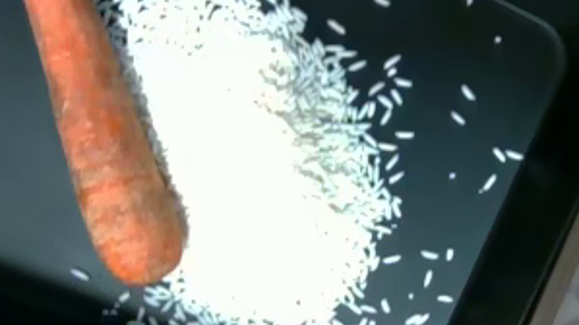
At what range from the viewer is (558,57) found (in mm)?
223

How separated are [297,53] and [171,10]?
0.145ft

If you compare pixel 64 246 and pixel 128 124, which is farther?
pixel 64 246

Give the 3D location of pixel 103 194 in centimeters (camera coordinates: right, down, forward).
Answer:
(-5.6, 1.1, 21.1)

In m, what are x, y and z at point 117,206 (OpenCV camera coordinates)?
(-0.052, 0.014, 0.211)

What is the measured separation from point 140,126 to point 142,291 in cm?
6.0

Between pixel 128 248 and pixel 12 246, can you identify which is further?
pixel 12 246

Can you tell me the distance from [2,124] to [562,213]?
196 millimetres

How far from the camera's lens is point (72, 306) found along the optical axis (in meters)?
0.24

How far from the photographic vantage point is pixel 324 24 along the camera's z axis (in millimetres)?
228

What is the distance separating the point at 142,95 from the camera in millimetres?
231

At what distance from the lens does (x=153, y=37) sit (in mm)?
231

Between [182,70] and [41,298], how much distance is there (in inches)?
3.77

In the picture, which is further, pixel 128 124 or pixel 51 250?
pixel 51 250

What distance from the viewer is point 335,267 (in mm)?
233

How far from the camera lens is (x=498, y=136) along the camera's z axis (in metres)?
0.23

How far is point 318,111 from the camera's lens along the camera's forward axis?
0.23 meters

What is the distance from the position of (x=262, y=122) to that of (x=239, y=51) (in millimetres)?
26

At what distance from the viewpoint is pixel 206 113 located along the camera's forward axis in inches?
9.08

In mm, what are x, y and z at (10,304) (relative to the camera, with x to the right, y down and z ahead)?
(-96, 51, 242)

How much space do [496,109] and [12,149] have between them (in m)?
0.17
